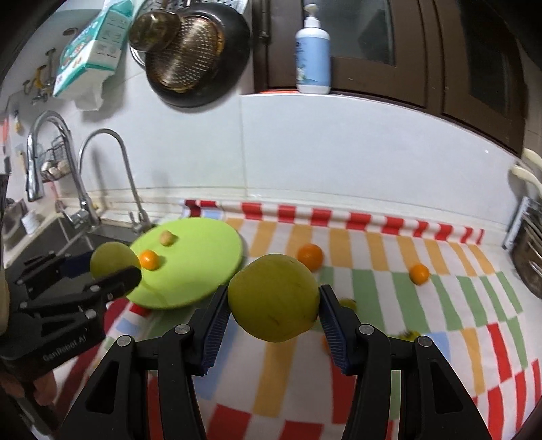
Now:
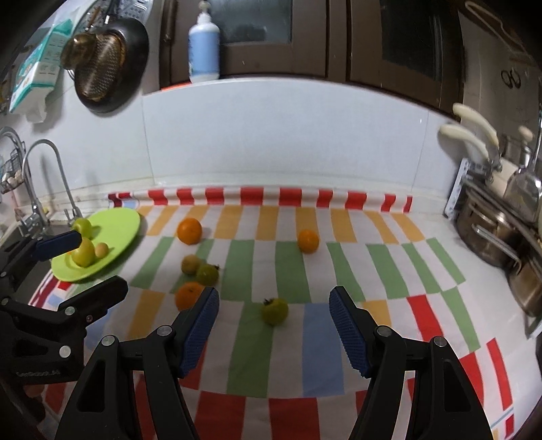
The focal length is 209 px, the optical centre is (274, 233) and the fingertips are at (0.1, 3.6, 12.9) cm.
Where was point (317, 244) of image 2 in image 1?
[427, 277]
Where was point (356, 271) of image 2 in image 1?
[454, 302]
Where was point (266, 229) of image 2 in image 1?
[378, 258]
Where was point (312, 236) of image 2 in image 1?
[425, 270]
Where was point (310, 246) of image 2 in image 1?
[423, 279]
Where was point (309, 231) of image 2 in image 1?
[421, 265]
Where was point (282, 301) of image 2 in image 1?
[419, 333]
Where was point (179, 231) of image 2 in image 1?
[301, 257]
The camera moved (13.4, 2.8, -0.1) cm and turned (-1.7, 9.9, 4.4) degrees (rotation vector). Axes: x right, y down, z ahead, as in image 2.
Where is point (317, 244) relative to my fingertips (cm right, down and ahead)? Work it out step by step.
In image 1: (427, 277)
Lens distortion: too large to triangulate
Depth ≈ 29.5 cm
Right of the camera = (x - centre x) · depth / focal length = (317 - 274) · 29.5 / 209 = 6.1 cm
Down from the camera = (y - centre y) · depth / focal length = (244 - 233) · 29.5 / 209 = 1.6 cm
From the fingertips = (right, down, depth) - fingertips = (6.1, 1.6, 29.5) - (0.1, 3.6, 12.9) = (6.0, -2.0, 16.6) cm
Between the fingers? no
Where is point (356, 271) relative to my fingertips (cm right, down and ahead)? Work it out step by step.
In image 1: (454, 302)
Lens distortion: too large to triangulate
Depth ≈ 27.3 cm
Right of the camera ≈ 11.5 cm
Down from the camera ≈ 5.4 cm
From the fingertips = (right, down, depth) - fingertips = (11.5, 5.4, 27.3) - (0.1, 3.6, 12.9) = (11.4, 1.8, 14.4) cm
Between the fingers? no
